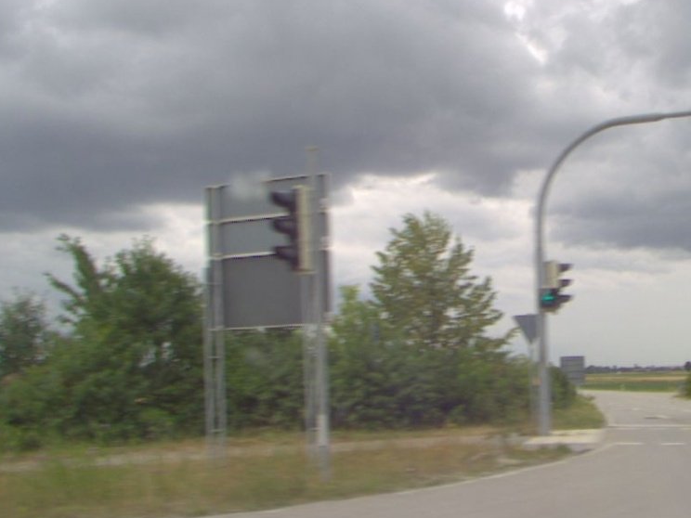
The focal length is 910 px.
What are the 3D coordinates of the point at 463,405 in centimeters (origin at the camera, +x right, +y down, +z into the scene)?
(288, 340, 2184)

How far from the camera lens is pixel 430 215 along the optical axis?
24.2 metres

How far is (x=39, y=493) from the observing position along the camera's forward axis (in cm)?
983

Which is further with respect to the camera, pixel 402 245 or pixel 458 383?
pixel 402 245

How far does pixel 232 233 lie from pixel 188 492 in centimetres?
442

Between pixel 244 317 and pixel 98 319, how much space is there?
9112mm

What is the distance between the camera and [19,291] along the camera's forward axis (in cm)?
2146

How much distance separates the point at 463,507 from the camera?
28.4 feet

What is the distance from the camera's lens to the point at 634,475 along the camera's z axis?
34.4 feet

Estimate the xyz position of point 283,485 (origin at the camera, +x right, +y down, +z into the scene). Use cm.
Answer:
(-66, 234, 980)

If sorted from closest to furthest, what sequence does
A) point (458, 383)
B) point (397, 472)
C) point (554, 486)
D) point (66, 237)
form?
point (554, 486) → point (397, 472) → point (458, 383) → point (66, 237)

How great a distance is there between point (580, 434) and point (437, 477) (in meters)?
7.13

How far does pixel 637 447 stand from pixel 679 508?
6.45m

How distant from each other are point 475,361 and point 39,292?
10.5 metres

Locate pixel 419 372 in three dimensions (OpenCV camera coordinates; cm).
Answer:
(173, 254, 2116)

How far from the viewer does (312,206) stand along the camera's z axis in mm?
10761

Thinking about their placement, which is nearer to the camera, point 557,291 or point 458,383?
point 557,291

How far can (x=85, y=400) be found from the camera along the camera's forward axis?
20.3 m

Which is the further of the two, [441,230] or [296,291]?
[441,230]

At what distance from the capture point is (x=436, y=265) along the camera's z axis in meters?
24.5

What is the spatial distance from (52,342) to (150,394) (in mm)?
2433

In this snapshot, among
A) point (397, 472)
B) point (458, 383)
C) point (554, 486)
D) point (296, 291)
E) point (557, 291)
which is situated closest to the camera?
point (554, 486)

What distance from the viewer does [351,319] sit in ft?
70.6
